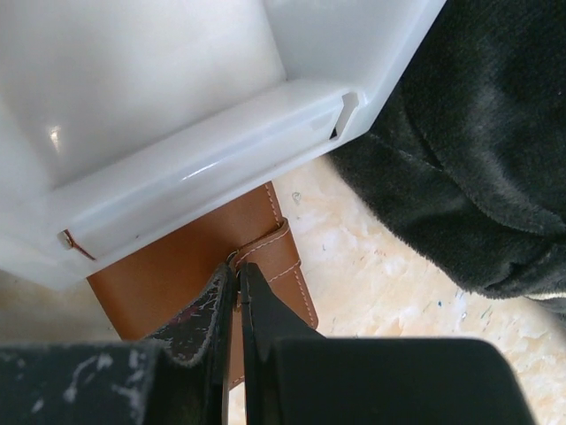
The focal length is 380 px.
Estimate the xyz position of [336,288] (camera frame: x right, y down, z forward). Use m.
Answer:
(0.027, 0.039, 0.198)

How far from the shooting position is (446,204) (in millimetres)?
163

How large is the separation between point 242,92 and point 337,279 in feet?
0.340

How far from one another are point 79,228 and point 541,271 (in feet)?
0.555

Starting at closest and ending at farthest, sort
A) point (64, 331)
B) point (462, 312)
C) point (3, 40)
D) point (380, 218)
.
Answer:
point (3, 40)
point (64, 331)
point (380, 218)
point (462, 312)

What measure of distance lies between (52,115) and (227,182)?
0.212ft

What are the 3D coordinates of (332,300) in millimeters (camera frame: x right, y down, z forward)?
(25, 45, 199)

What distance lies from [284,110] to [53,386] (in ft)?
0.360

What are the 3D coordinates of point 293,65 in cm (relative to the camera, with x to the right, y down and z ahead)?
(0.4, -5.6, 14.8)

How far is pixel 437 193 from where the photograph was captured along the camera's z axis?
15.9 centimetres

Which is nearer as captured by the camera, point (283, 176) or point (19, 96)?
point (19, 96)

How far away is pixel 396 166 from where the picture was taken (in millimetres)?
153

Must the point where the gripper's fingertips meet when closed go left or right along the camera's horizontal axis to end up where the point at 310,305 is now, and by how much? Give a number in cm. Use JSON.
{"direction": "right", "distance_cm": 3.0}

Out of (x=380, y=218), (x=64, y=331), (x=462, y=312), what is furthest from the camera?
(x=462, y=312)

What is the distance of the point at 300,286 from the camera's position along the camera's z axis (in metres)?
0.168

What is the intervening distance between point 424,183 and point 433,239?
0.027 meters

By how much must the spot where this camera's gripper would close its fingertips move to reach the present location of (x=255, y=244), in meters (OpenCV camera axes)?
(0.006, -0.009, 0.005)

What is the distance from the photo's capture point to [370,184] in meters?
0.169

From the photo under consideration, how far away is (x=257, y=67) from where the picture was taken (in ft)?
0.486

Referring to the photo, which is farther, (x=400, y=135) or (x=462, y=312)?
(x=462, y=312)

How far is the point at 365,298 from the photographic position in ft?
0.685

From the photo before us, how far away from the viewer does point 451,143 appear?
134 millimetres

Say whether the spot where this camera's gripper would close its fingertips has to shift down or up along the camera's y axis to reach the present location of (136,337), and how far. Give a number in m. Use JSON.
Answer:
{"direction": "down", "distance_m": 0.028}

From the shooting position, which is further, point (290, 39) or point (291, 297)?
point (291, 297)

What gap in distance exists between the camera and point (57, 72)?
121mm

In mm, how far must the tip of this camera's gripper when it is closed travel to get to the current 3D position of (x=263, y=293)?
43

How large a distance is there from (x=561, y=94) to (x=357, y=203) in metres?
0.091
